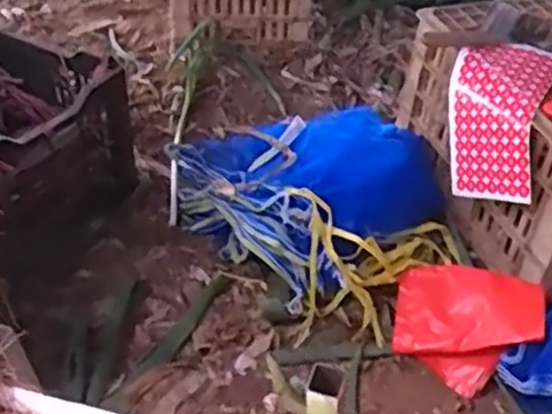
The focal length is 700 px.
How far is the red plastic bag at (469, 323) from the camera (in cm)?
104.0
